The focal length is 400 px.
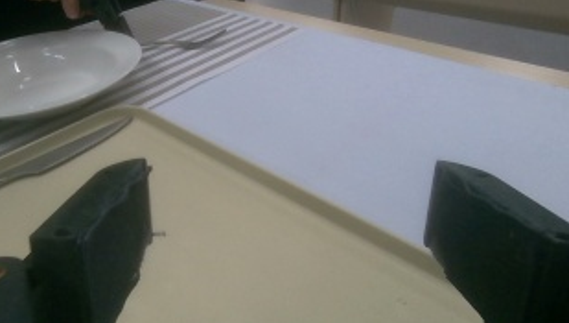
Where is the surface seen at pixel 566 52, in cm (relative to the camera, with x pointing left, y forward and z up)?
(-103.5, 155.3, 40.3)

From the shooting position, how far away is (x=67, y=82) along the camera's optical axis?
16.66 inches

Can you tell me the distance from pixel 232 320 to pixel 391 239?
4.06 inches

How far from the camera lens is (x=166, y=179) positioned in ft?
0.975

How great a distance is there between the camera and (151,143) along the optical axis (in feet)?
1.103

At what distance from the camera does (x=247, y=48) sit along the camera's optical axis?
0.504 metres

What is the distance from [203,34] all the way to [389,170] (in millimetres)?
350

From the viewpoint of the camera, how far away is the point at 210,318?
21.0 centimetres

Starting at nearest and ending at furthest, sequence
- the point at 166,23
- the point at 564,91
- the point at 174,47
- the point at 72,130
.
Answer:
1. the point at 72,130
2. the point at 564,91
3. the point at 174,47
4. the point at 166,23

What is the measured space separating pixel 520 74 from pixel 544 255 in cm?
48.3

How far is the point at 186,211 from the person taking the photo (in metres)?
0.272

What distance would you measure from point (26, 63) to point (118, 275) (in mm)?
471

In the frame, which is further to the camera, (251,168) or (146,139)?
(146,139)

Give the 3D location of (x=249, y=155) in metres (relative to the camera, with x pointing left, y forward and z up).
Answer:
(0.030, 0.329, 0.005)

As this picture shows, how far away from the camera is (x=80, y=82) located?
1.387 ft

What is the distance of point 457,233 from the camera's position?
0.289 ft

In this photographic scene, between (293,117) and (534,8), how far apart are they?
1543mm

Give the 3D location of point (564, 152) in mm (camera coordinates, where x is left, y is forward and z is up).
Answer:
(-222, 336, 8)

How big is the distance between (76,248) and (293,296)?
6.94 inches

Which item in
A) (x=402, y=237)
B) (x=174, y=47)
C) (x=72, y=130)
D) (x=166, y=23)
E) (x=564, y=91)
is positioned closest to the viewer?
(x=402, y=237)

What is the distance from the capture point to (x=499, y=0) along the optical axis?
5.103ft

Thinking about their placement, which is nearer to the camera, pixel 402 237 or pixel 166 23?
pixel 402 237

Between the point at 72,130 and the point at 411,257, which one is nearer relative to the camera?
the point at 411,257
